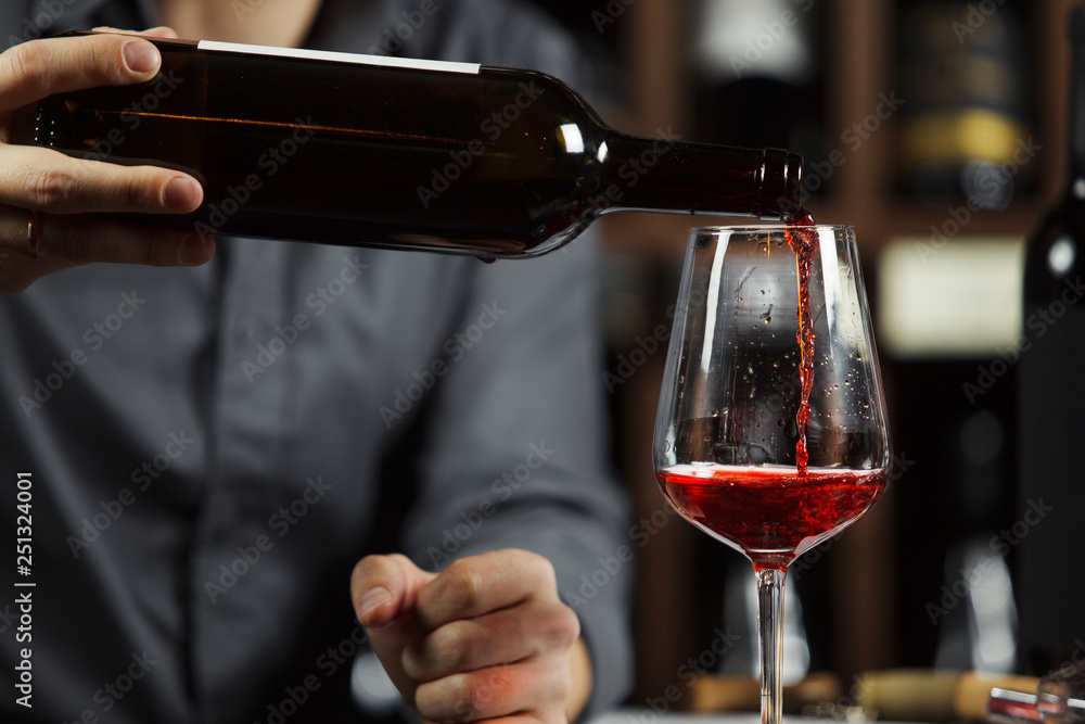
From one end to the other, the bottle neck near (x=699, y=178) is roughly 3.1 inches.
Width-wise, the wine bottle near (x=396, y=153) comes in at 2.9 inches.
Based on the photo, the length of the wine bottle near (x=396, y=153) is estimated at 11.8 inches.
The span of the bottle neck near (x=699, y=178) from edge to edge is 1.1 inches.
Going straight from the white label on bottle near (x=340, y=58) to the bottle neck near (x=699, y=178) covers 5.8 inches.
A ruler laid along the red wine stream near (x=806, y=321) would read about 4.0 inches.
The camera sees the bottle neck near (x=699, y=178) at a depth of 23.9 inches.
